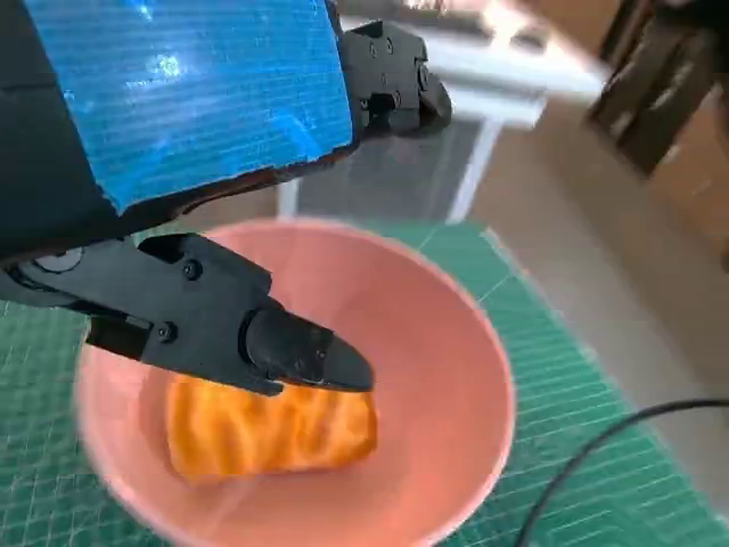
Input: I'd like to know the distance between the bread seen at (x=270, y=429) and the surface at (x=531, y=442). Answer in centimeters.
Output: 19.0 cm.
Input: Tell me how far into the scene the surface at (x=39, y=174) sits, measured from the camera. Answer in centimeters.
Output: 5.0 cm.
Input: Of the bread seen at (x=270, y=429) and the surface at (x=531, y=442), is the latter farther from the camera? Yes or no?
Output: Yes.
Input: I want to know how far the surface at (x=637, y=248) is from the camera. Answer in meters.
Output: 2.076 m.
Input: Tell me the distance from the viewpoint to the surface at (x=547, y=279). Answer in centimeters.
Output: 177.6 cm.
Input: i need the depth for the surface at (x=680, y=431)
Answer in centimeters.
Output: 134.1 cm.
